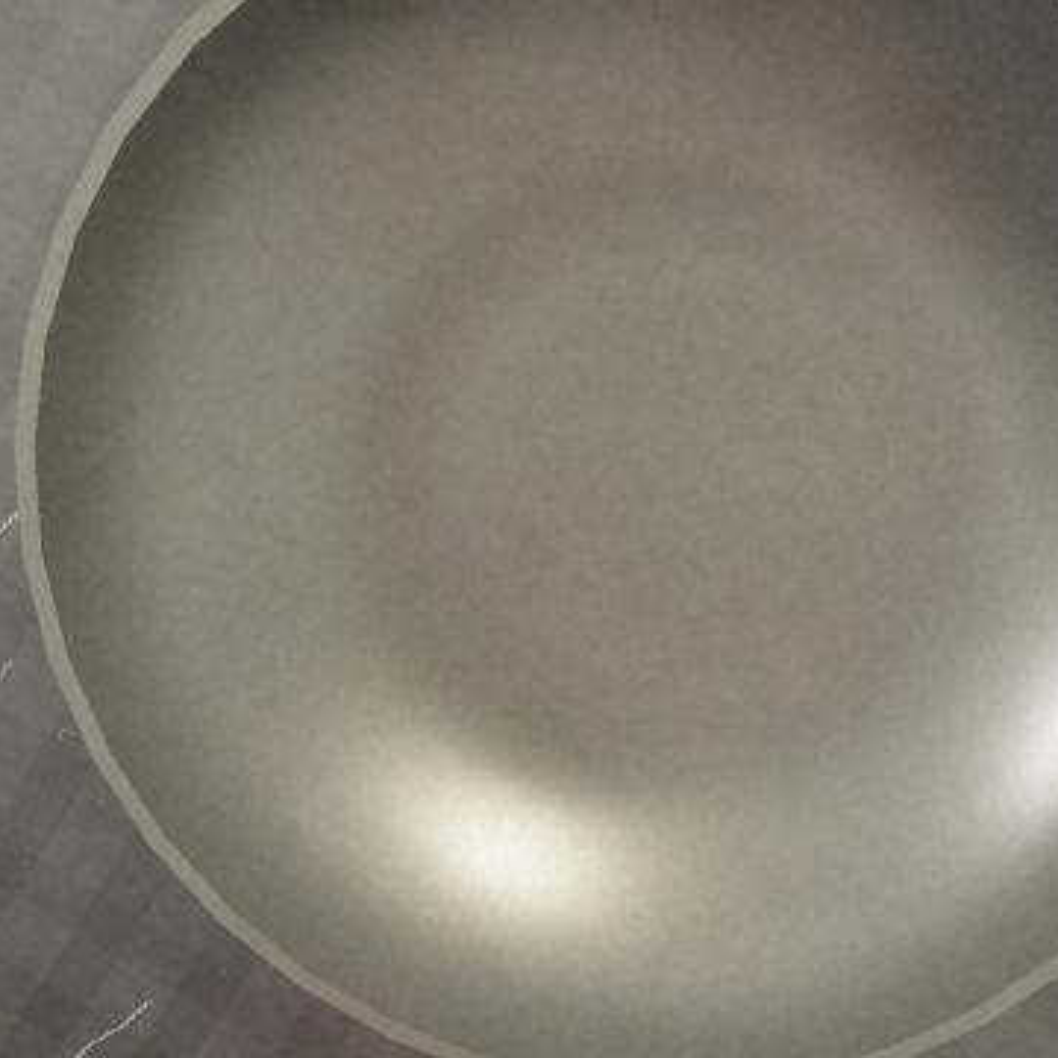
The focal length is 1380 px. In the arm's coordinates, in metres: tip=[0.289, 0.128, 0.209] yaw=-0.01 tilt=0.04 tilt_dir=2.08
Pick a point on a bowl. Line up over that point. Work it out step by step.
Bowl: pixel (665, 504)
Going straight down, the gripper lands at: (696, 543)
Gap right in the picture ≈ -0.006 m
Gap up in the picture ≈ 0.007 m
Picture right, in the arm's axes = (cos(yaw), sin(yaw)) = (cos(-0.01), sin(-0.01)) = (1.000, -0.010)
Picture up, in the arm's axes = (-sin(yaw), cos(yaw)) = (0.010, 1.000)
Move = gap right * picture right + gap up * picture up = -0.006 * (1.000, -0.010) + 0.007 * (0.010, 1.000) = (-0.006, 0.007) m
New position = tip + move = (0.289, 0.128) + (-0.006, 0.007) = (0.283, 0.135) m
Distance to move = sqrt((-0.006)^2 + 0.007^2) = 0.009 m
Lined up already (within 0.02 m)? 0.009 < 0.02, so yes
